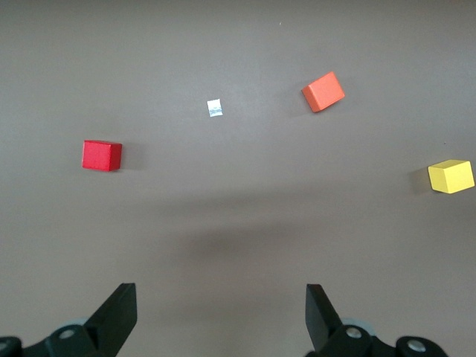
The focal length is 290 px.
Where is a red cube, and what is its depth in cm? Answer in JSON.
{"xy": [102, 155], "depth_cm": 51.5}
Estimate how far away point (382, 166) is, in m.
0.575
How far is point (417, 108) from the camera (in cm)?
56.0
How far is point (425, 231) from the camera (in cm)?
59.6
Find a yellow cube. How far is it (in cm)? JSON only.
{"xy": [451, 176], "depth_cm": 53.4}
